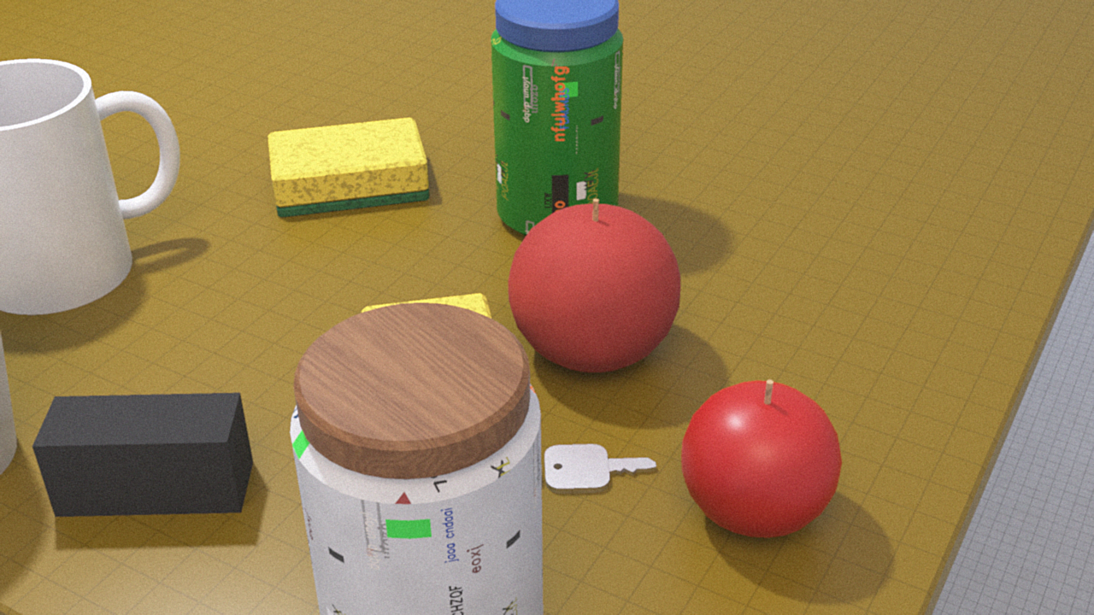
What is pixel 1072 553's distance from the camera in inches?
53.42

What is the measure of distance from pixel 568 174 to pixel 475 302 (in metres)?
0.105

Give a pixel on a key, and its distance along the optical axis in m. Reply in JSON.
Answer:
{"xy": [586, 468], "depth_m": 0.537}

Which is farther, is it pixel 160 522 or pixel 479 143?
pixel 479 143

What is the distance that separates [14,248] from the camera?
2.006ft

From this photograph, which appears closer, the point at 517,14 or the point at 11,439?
the point at 11,439

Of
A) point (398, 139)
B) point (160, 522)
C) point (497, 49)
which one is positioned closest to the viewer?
point (160, 522)

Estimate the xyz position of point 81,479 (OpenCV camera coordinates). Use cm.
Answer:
(-18.6, 6.9, 50.8)

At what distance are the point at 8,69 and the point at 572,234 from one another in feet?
0.994

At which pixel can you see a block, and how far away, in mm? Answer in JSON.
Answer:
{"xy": [144, 454], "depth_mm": 501}

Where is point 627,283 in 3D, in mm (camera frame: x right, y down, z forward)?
(35, -10, 549)

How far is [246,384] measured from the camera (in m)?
0.588

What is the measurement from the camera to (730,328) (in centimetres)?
62.2

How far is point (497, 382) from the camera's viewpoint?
38.5cm

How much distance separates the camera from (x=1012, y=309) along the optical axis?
0.633m

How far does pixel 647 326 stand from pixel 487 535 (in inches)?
7.50

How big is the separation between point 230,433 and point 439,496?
16.2 cm

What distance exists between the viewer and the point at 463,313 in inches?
16.30

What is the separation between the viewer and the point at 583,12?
24.51 inches
